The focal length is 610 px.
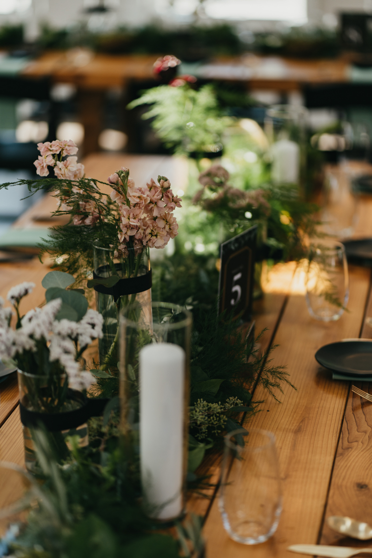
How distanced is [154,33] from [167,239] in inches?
188

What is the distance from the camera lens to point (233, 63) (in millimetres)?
4867

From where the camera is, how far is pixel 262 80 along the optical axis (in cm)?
435

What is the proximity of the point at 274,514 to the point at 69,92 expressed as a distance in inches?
279

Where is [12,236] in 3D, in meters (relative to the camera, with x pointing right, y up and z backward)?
(-0.51, 0.12, -1.79)

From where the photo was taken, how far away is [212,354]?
963mm

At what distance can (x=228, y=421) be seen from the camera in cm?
88

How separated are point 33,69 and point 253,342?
404 centimetres

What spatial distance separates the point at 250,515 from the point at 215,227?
0.89 meters

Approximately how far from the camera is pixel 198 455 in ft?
2.54

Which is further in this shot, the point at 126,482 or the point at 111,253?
the point at 111,253

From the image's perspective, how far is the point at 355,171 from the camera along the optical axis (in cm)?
249

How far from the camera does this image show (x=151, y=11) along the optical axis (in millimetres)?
7188

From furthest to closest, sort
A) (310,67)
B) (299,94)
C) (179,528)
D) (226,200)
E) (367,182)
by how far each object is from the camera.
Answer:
(299,94) → (310,67) → (367,182) → (226,200) → (179,528)

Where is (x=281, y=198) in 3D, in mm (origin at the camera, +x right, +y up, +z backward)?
(230, 195, -1472)

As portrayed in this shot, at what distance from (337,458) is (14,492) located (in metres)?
0.47

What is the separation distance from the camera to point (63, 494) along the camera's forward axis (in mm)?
607

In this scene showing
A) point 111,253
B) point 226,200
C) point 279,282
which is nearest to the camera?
point 111,253

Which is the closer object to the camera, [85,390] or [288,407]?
[85,390]

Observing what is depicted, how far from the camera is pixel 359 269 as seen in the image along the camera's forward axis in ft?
5.40

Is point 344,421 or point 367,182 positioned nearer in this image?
point 344,421

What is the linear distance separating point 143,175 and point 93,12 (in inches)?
119

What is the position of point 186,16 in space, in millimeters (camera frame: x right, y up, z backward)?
(3, 3097, -7180)
